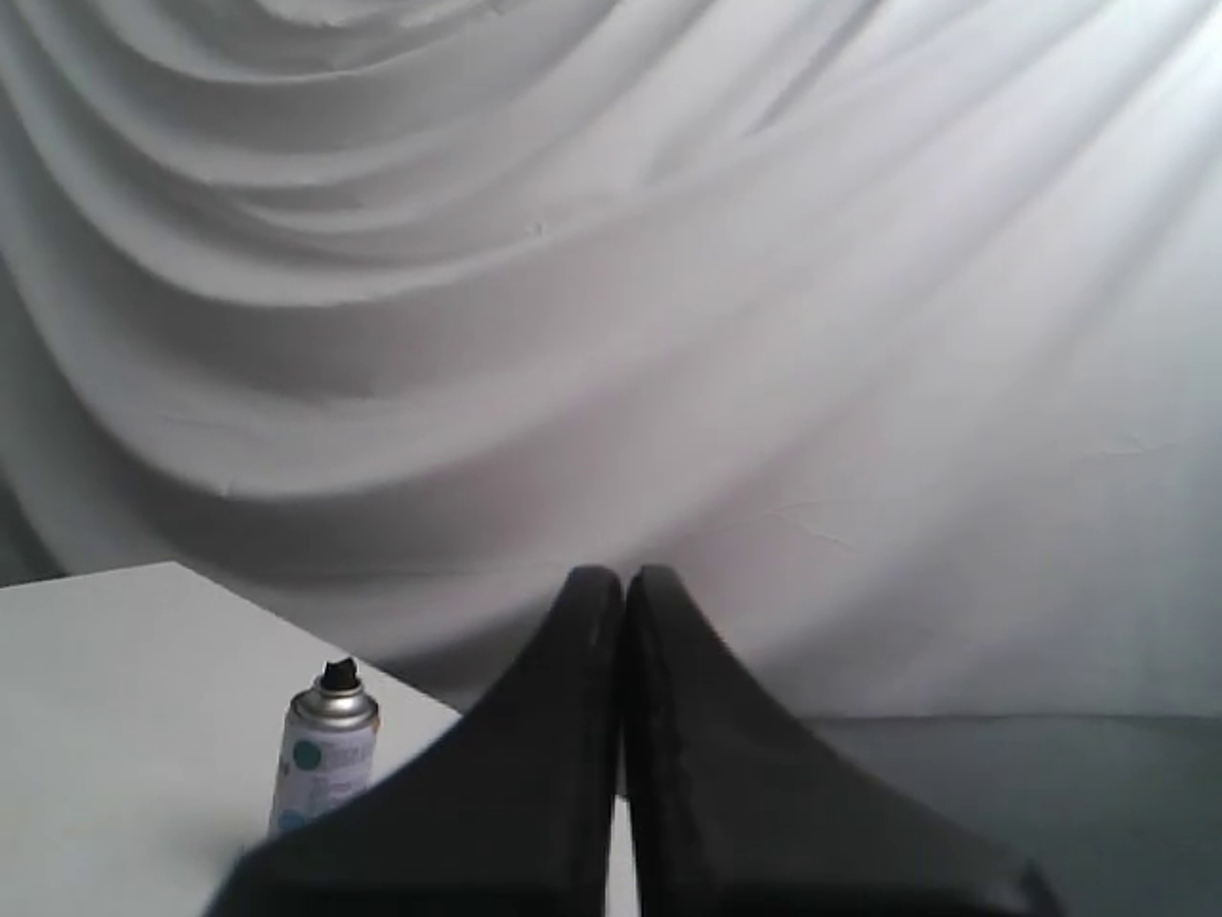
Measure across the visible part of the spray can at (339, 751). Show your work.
True span ~ 5.5 cm
Edge pixels: (283, 743), (372, 757)
Span in the image = sqrt((372 - 283)**2 + (757 - 743)**2) = 90 px
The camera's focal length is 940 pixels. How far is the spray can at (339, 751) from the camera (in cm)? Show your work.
Depth = focal length * true span / span in the image = 940 * 5.5 / 90 = 57.4 cm
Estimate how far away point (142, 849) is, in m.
0.636
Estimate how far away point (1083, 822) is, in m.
0.863
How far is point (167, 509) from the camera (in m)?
1.421
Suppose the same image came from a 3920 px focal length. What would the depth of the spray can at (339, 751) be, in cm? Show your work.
Depth = focal length * true span / span in the image = 3920 * 5.5 / 90 = 239.6 cm
